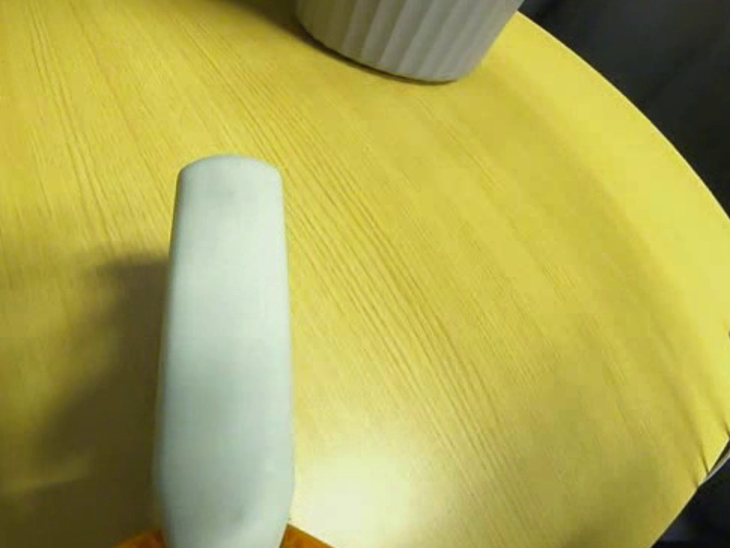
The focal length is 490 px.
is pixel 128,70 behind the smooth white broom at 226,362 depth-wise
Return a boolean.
True
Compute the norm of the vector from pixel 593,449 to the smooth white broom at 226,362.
18.9 cm.
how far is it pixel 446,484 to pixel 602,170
26.6 cm.
